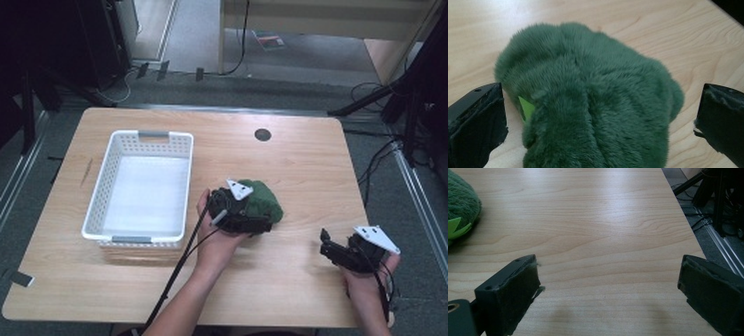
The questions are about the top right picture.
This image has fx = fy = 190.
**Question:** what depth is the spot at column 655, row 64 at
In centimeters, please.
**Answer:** Somewhere near 12.0 cm.

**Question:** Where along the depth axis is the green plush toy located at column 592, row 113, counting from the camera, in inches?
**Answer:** That's 3.9 in.

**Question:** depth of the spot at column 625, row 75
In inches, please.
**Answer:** It's 4.3 in away.

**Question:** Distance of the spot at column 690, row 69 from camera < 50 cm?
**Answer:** yes

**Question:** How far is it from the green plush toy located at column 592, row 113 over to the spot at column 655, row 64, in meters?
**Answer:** They're about 0.051 m apart.

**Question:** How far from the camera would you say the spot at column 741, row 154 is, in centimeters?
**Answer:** About 7.3 cm from the camera.

